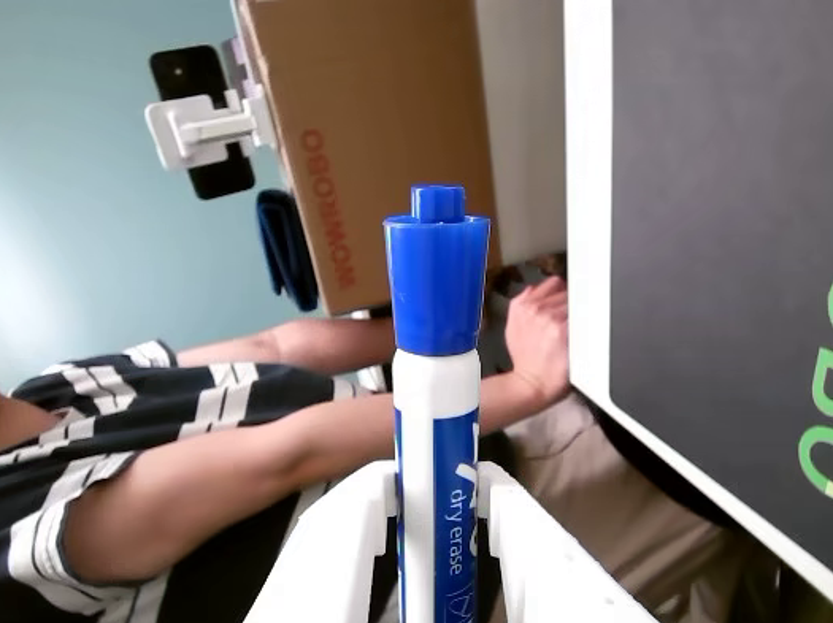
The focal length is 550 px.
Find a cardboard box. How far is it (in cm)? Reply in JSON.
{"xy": [370, 80], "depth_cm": 68.7}
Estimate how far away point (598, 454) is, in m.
0.772
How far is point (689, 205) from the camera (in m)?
0.334
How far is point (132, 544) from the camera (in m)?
0.497
